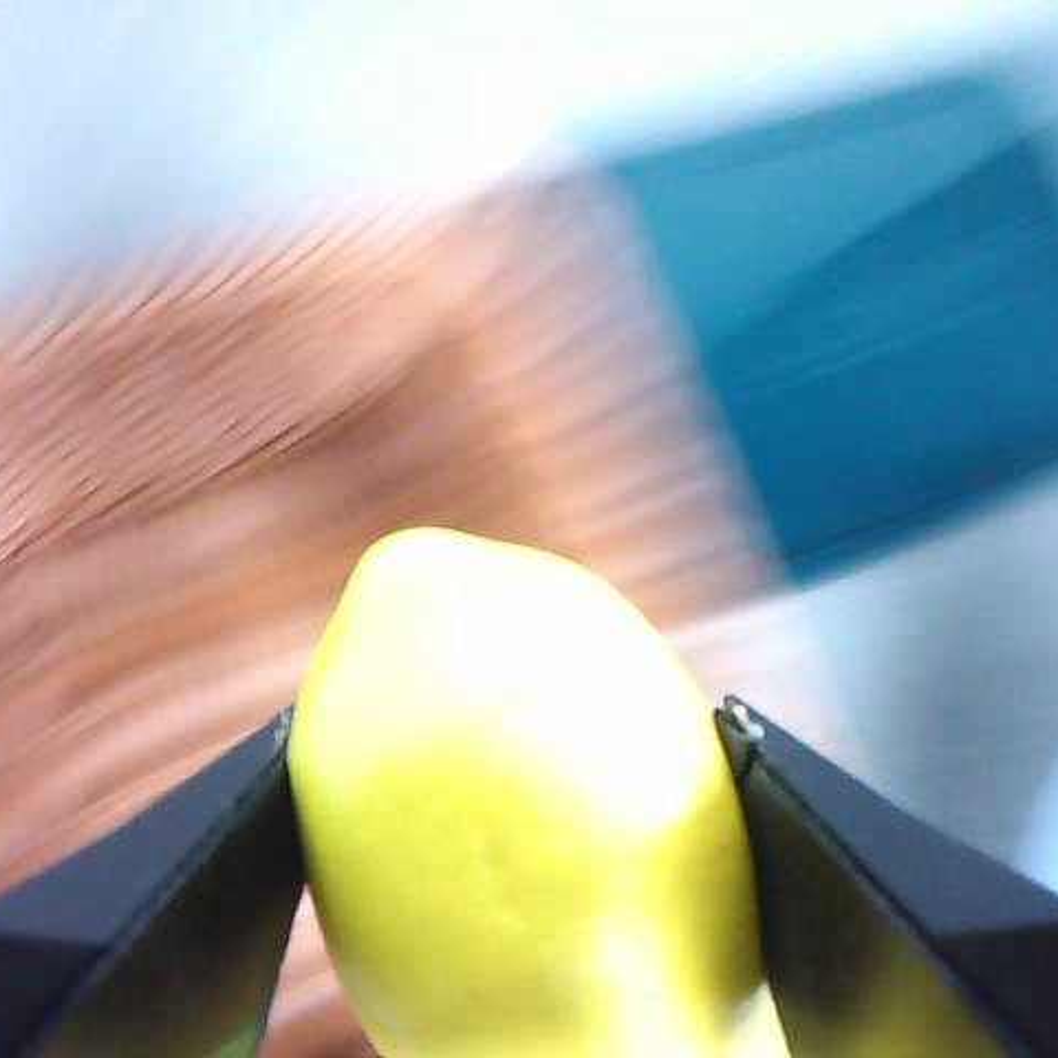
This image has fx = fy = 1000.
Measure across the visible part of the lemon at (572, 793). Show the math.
Real size ≈ 4.8 cm
Opposite edges: (294, 793), (735, 793)
Apparent size = 735 - 294 = 441 px
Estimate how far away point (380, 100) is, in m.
0.308
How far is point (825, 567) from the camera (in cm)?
31.8
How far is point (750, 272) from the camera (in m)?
0.324
